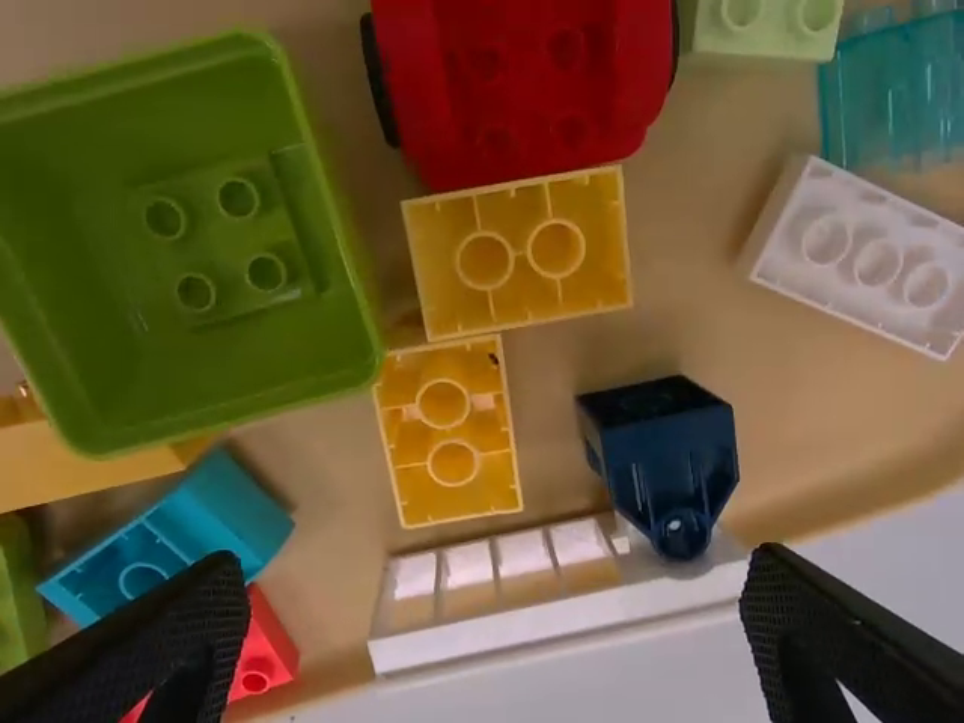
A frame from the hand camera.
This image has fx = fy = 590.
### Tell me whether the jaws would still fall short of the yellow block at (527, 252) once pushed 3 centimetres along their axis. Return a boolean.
True

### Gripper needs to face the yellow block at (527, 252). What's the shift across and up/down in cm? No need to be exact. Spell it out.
Right one centimetre; up four centimetres.

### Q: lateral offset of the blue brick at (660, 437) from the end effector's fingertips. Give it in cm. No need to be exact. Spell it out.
Right four centimetres.

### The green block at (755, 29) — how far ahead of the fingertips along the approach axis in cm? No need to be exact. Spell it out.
Seven centimetres.

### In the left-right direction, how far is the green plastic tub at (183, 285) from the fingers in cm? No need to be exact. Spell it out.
Left seven centimetres.

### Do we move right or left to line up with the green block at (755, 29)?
Right.

